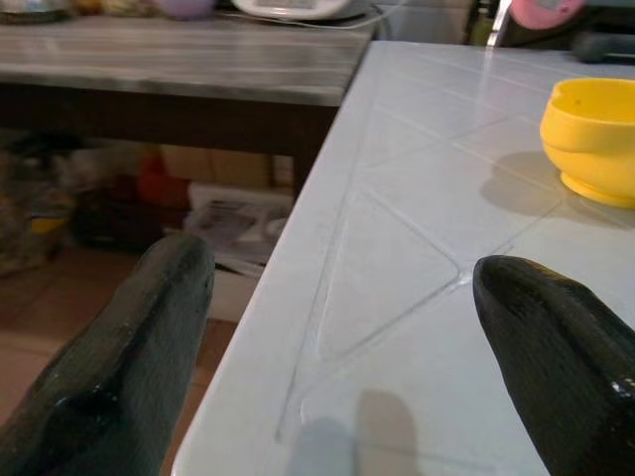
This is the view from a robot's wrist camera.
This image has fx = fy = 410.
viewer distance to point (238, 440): 12.2 centimeters.
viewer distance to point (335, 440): 12.2 centimeters.
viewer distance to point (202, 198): 114.7 centimeters.
